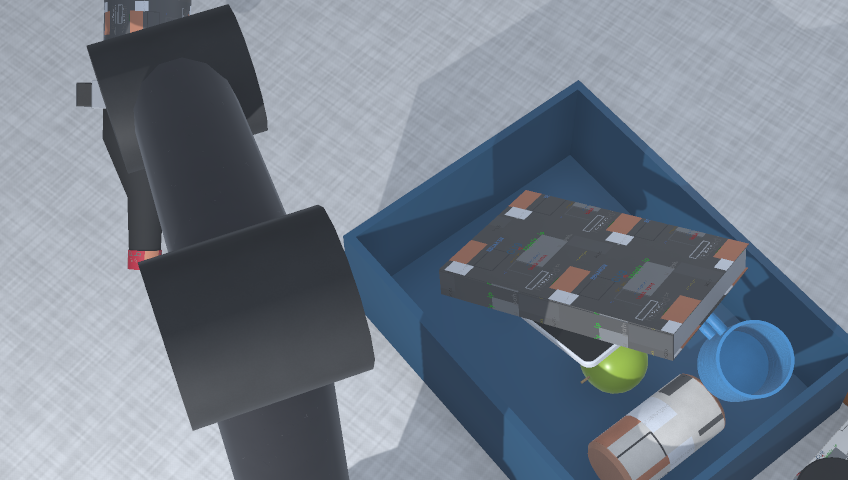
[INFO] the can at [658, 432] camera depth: 1.43 metres
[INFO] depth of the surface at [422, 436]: 1.50 metres
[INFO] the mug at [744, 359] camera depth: 1.45 metres
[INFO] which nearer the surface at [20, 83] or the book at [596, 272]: The book at [596, 272]
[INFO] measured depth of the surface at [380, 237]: 1.52 metres
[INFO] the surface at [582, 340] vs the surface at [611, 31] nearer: The surface at [582, 340]
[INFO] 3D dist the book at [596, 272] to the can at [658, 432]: 0.16 metres
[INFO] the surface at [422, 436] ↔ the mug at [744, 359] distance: 0.32 metres
